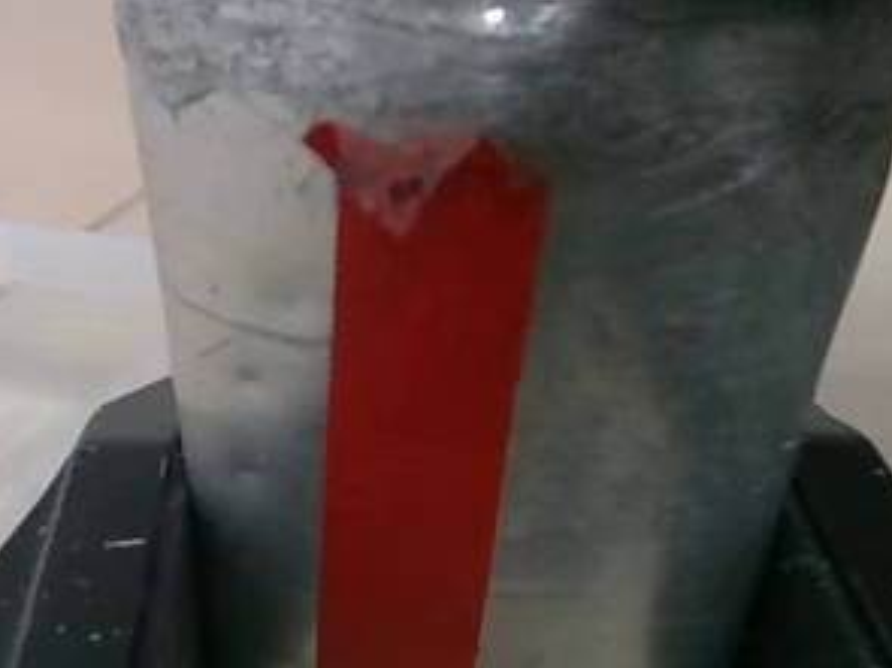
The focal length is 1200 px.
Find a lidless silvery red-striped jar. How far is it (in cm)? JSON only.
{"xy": [518, 122], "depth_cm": 5.5}
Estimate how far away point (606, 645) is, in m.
0.070
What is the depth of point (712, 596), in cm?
7.2
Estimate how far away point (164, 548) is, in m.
0.072
